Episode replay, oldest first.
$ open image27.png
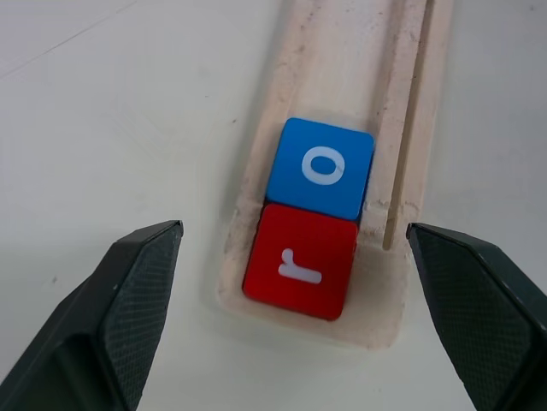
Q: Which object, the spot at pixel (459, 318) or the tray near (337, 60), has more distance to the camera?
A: The tray near (337, 60)
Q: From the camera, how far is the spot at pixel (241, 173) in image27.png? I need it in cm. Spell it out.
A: Fourteen centimetres
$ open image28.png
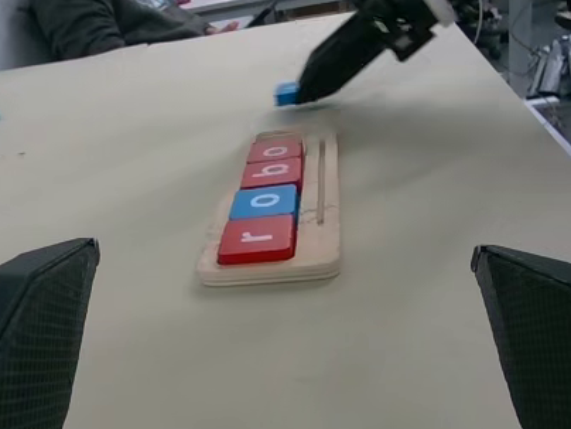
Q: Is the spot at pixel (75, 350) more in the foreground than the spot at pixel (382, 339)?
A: Yes
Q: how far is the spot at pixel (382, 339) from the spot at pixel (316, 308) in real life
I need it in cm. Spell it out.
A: Three centimetres
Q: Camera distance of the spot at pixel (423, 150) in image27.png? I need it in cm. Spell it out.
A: Thirteen centimetres
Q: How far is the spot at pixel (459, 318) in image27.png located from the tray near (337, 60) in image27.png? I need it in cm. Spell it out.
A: Eleven centimetres
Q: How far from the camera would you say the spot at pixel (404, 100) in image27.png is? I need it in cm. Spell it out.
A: Thirteen centimetres
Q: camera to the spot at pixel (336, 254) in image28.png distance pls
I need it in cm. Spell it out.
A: Twenty-two centimetres
